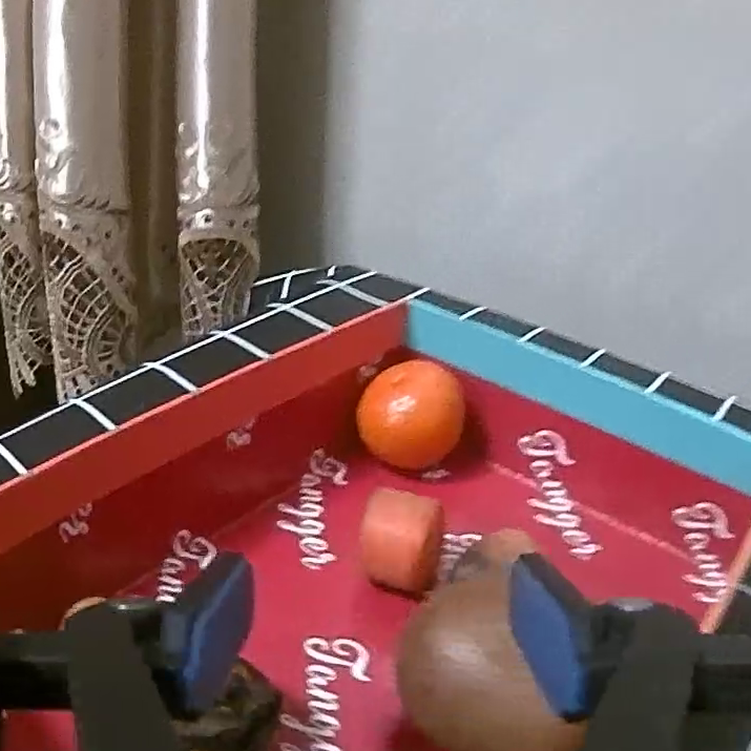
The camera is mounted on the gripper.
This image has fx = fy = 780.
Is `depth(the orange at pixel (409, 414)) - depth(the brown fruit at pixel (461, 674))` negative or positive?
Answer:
positive
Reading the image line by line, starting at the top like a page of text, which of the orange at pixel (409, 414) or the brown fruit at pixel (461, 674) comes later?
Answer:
the brown fruit
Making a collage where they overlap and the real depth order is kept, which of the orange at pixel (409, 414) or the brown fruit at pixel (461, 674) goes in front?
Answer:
the brown fruit
